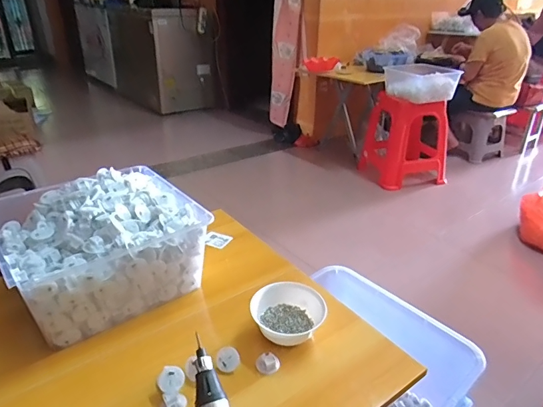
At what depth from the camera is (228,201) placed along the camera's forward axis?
2276 millimetres

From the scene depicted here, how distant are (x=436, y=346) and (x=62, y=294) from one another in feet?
2.741

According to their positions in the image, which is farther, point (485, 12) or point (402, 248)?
point (485, 12)

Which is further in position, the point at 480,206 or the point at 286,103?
the point at 286,103

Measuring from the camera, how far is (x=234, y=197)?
7.604 ft

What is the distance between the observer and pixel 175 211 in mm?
743

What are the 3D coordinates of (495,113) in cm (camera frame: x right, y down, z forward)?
(121.4, -48.9, 221.8)

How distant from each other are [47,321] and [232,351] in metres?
0.261

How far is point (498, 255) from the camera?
5.454ft

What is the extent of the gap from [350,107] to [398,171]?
1.696 feet

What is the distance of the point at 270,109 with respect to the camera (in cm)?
268.5

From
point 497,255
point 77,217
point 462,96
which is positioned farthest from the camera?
point 462,96

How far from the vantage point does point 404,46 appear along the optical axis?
2.456 metres

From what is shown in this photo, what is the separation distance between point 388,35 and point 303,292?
2.256 metres

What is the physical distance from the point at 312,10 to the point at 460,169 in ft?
3.885

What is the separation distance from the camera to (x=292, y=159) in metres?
2.525

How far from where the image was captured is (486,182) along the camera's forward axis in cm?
221.9

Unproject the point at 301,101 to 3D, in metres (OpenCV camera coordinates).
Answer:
(0.181, -0.621, 2.516)

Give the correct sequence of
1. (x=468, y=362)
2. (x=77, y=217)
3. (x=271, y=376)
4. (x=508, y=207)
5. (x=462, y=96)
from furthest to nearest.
(x=462, y=96) → (x=508, y=207) → (x=468, y=362) → (x=77, y=217) → (x=271, y=376)

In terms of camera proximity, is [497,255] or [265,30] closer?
[497,255]

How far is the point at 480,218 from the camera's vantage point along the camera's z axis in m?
1.766

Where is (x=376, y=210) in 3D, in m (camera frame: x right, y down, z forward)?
(0.482, 0.032, 1.882)

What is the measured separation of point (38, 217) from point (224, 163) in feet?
5.867
